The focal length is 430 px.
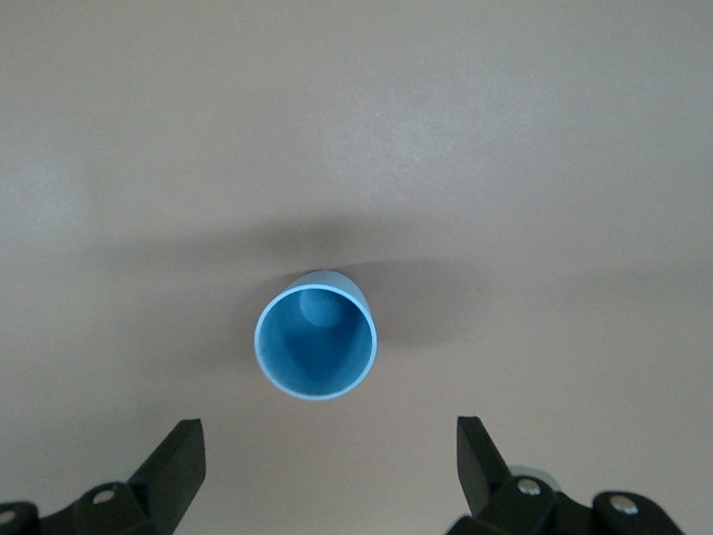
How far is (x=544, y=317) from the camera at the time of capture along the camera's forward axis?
15.22 inches

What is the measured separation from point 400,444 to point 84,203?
1.177 feet

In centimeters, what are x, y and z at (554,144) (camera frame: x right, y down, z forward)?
(16.3, -10.4, 35.8)

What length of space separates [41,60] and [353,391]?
38.4 cm

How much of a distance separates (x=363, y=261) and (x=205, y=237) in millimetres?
139

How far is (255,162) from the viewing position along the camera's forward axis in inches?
14.29

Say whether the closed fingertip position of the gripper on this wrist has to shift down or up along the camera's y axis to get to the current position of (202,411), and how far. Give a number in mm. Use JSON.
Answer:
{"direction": "down", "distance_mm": 75}

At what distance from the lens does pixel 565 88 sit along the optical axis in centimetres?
35.0

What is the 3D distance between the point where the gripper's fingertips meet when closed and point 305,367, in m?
0.164

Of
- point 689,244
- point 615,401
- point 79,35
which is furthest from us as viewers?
point 615,401

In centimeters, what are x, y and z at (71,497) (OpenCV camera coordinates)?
(-28.4, 22.6, 42.2)

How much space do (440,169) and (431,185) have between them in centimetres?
1.5

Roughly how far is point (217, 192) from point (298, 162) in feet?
0.241

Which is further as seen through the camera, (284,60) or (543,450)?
(543,450)

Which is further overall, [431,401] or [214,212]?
[431,401]

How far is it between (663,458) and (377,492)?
0.912 feet

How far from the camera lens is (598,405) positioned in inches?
15.82

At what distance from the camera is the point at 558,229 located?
1.219ft

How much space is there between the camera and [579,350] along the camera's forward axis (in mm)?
392

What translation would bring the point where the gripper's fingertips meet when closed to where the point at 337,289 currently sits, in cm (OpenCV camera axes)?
(-0.4, -4.7, 11.6)

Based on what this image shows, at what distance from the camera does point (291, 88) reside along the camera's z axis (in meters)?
0.352

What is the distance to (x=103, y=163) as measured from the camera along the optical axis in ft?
1.191

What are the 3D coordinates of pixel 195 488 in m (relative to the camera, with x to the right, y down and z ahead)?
(-0.055, 0.073, 0.142)

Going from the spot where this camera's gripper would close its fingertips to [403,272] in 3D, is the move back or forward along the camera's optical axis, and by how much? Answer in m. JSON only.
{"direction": "forward", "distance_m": 0.216}

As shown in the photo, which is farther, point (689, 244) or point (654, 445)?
point (654, 445)

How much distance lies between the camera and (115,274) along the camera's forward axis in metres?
0.381

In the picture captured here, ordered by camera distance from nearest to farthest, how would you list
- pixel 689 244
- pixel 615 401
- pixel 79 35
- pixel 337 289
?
pixel 337 289, pixel 79 35, pixel 689 244, pixel 615 401
